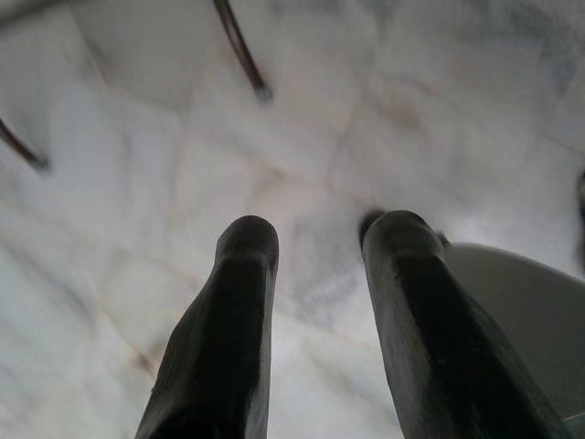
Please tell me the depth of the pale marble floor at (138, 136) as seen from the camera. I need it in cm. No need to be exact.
The camera is 61 cm from the pale marble floor at (138, 136).
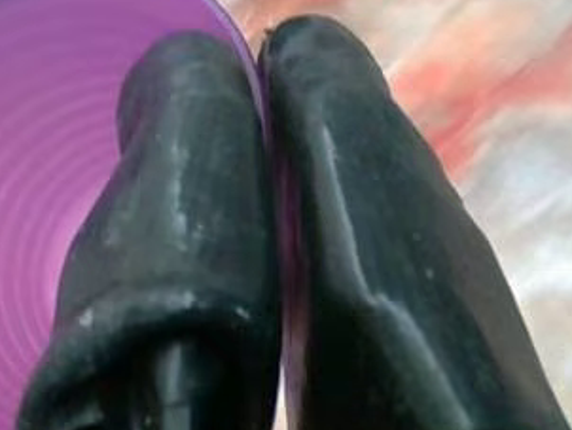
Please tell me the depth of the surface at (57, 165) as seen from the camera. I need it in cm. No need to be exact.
The camera is 13 cm from the surface at (57, 165).
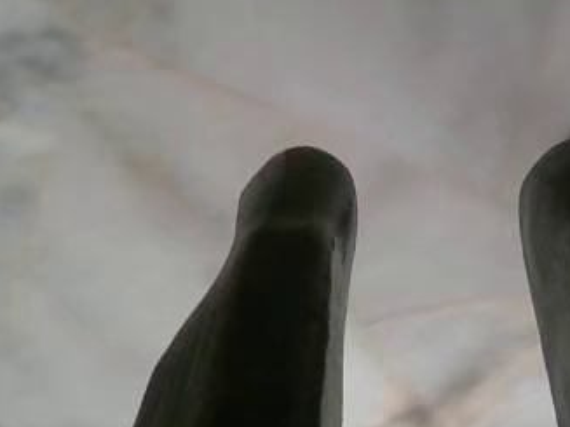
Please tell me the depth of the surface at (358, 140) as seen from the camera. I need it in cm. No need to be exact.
The camera is 57 cm from the surface at (358, 140).
